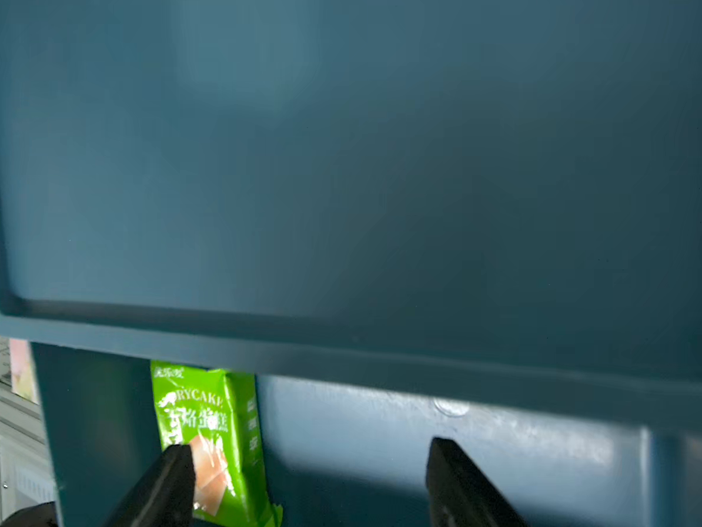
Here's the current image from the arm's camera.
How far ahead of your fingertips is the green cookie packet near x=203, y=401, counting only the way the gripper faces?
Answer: 5.0 cm
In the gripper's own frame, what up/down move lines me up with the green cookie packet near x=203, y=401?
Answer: Down by 3.5 cm
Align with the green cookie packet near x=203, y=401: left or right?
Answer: Left
